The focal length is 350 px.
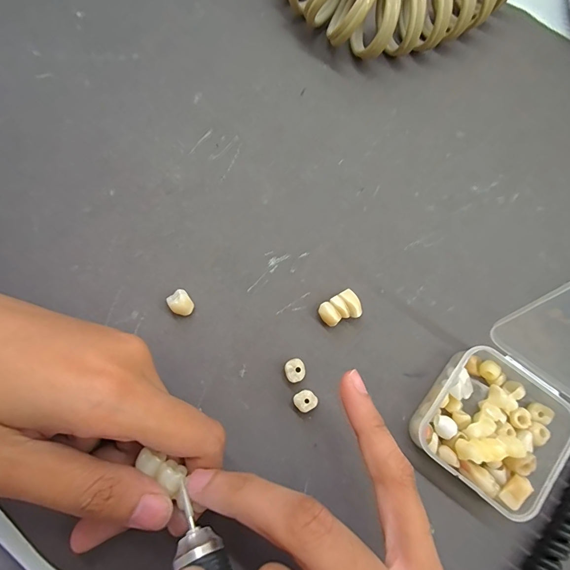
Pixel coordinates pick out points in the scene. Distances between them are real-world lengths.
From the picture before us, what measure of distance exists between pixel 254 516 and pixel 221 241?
0.407 feet

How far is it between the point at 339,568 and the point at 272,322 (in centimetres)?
10.0

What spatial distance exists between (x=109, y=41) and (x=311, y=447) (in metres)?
0.257

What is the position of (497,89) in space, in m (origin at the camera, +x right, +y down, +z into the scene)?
(0.128, -0.118, 0.210)

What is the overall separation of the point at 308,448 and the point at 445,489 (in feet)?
0.209

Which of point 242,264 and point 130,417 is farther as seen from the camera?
point 242,264

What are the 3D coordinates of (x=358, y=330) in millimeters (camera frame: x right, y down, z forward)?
(37, 23, 175)

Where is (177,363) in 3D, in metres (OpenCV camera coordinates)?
(-0.052, 0.038, 0.167)

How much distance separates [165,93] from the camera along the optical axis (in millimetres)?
206

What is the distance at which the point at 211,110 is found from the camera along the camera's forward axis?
20.4 centimetres

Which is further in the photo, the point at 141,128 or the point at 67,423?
the point at 141,128

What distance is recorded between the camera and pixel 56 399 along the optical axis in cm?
10.7

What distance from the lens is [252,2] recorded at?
0.734ft

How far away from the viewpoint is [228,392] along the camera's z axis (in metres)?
0.165

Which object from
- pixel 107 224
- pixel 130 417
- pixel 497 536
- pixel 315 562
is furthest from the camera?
pixel 107 224

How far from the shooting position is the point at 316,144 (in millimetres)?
198

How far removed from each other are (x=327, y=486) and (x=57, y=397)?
115mm

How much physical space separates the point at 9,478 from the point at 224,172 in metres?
0.157

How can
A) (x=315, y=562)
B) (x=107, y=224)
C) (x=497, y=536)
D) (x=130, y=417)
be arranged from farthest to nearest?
(x=107, y=224), (x=497, y=536), (x=130, y=417), (x=315, y=562)

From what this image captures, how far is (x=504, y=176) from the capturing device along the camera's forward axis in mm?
198

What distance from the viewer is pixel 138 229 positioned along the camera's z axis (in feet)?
0.606

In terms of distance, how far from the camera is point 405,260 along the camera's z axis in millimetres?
185
